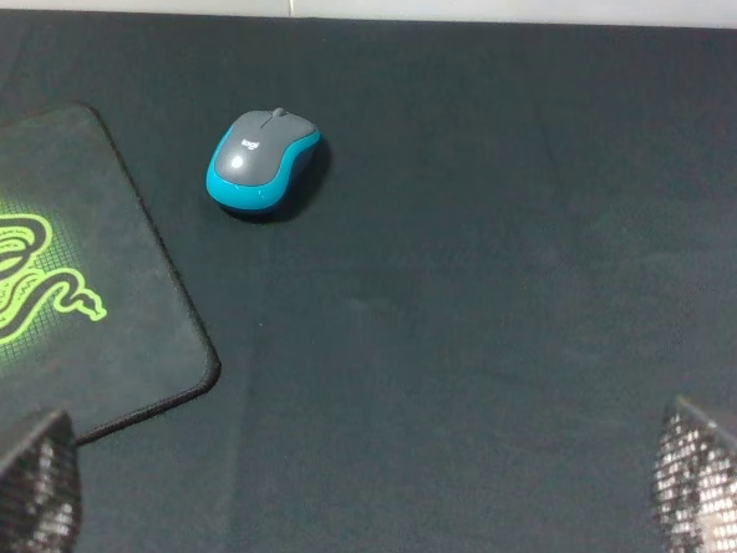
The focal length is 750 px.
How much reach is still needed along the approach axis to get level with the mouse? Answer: 0.380 m
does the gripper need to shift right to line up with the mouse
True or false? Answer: false
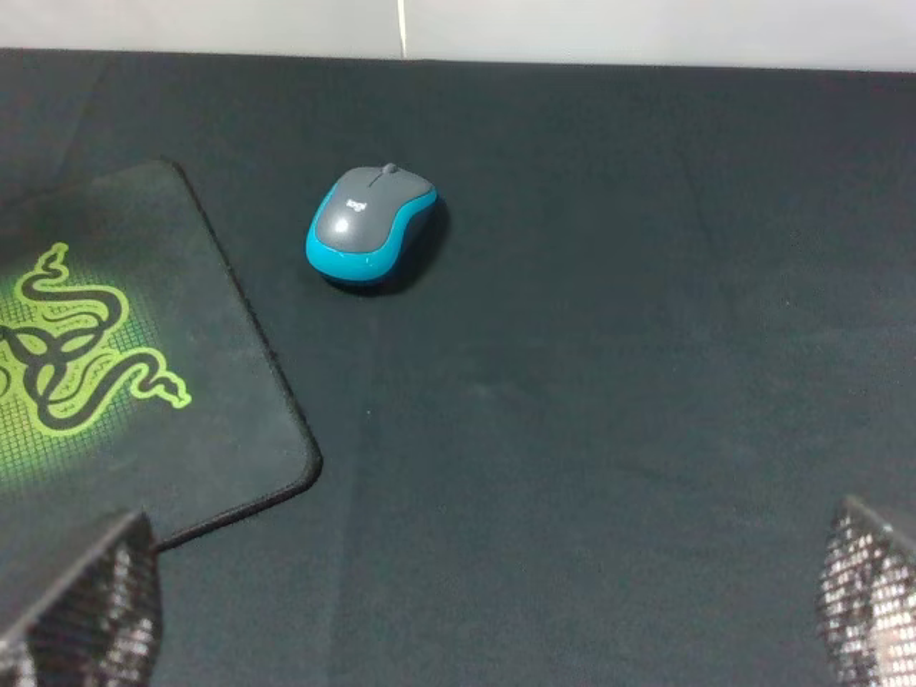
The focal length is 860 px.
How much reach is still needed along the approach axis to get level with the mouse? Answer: 0.384 m
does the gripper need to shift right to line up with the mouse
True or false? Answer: false
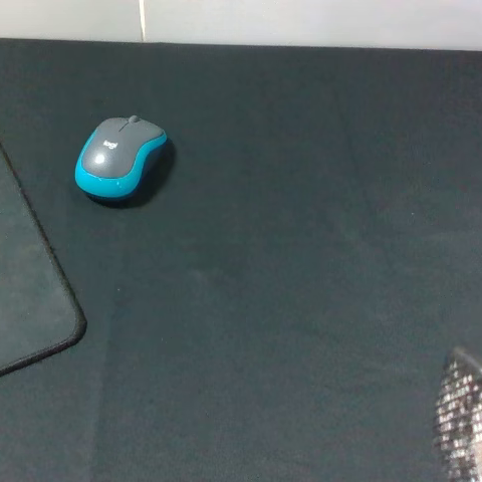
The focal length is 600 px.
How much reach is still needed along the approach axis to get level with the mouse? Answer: 0.380 m
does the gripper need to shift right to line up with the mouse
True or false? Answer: false
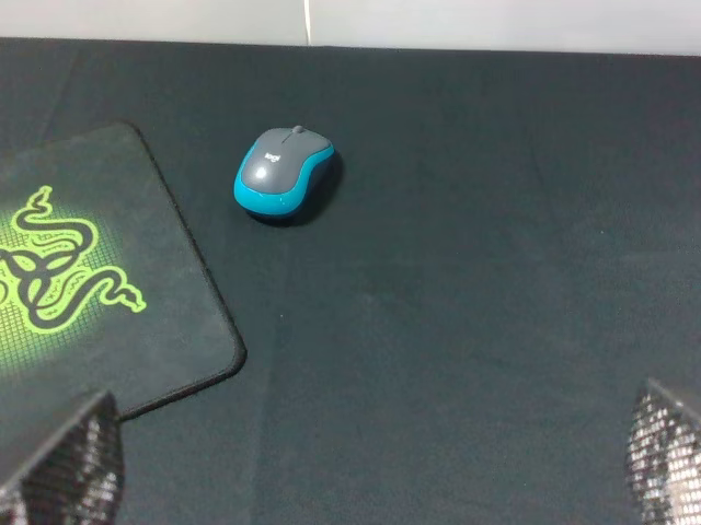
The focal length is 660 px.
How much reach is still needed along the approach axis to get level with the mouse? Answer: 0.381 m
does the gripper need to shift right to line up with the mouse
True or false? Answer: false
